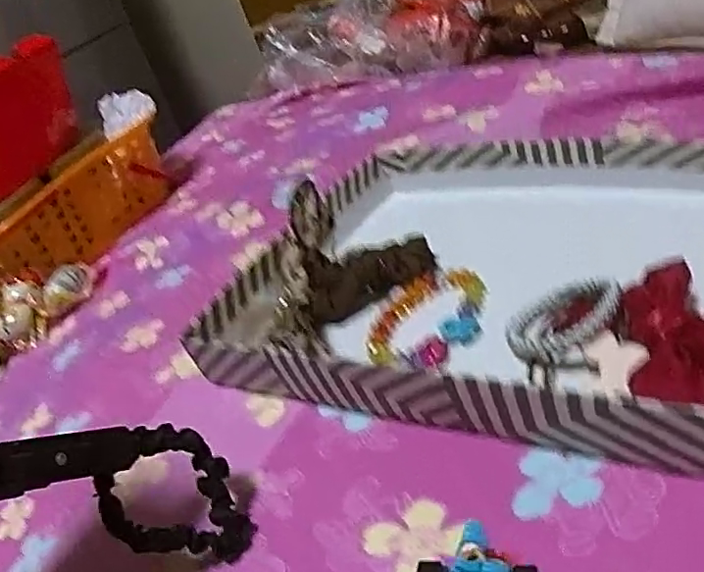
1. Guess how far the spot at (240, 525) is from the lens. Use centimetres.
Approximately 24.7 centimetres.
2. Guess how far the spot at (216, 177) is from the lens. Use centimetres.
Approximately 78.1 centimetres.
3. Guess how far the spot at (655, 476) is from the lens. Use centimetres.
Approximately 18.9 centimetres.
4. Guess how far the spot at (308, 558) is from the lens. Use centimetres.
Approximately 22.2 centimetres.
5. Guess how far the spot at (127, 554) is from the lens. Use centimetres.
Approximately 26.6 centimetres.
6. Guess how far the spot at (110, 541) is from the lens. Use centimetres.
Approximately 28.1 centimetres.
